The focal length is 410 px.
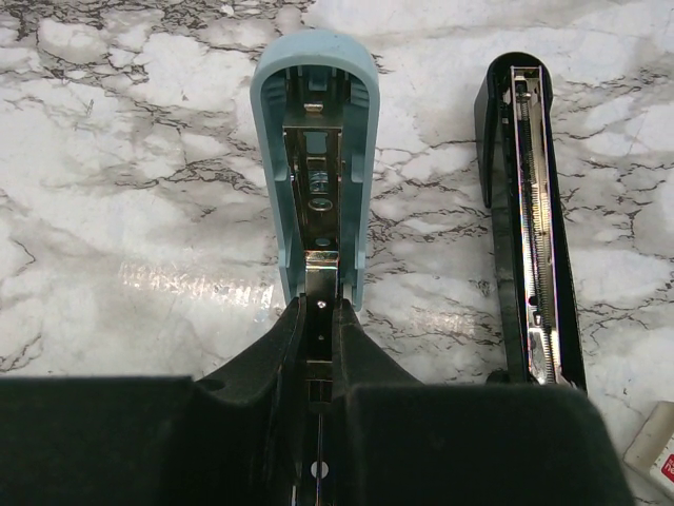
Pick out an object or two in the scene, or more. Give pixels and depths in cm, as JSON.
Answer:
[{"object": "black stapler", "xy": [532, 242], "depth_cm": 16.2}, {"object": "blue cover", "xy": [273, 158], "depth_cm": 10.2}]

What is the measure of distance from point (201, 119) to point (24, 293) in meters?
0.115

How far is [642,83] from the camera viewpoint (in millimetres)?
205

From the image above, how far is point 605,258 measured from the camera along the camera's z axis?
0.187 metres

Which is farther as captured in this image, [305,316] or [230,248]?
[230,248]

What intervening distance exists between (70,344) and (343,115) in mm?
165

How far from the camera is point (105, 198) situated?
0.196m

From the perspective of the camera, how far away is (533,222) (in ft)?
0.536

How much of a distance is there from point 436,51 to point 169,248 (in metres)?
0.165

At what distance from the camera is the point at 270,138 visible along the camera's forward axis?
98mm

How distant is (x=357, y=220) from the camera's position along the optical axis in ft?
0.409

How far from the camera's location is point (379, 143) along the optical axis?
0.657ft

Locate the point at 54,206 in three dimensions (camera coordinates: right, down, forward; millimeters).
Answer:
(-137, -25, 196)

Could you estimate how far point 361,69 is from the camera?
0.083m

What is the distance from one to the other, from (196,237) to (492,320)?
0.458ft

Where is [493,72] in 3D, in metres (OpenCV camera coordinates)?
(0.067, -0.081, 0.179)

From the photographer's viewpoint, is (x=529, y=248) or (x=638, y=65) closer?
(x=529, y=248)
